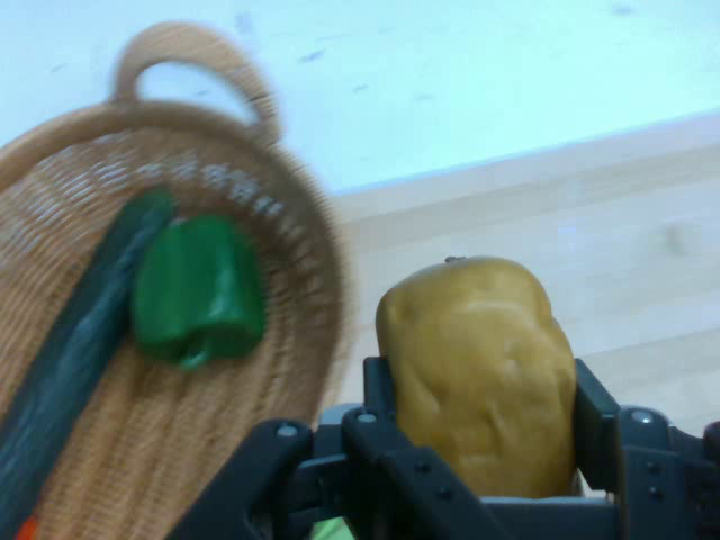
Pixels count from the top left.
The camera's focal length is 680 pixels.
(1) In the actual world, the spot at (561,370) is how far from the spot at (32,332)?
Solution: I get 0.376m.
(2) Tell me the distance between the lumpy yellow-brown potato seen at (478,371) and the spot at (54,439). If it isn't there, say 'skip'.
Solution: Straight line: 0.284m.
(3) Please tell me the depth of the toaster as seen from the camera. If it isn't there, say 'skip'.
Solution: skip
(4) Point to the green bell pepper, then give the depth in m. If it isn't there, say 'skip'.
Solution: (198,291), 0.372m
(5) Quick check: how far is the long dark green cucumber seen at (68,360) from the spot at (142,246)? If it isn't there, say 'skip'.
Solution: About 0.076m apart.
